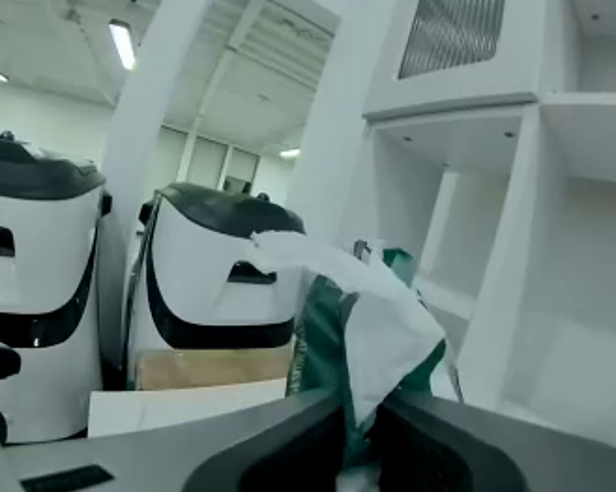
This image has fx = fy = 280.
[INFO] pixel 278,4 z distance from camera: 151 centimeters
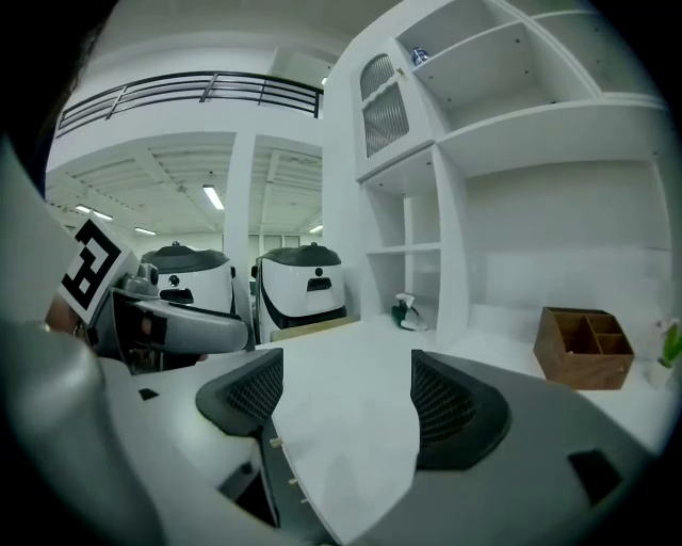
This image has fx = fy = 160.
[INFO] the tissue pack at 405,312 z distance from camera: 45 centimeters
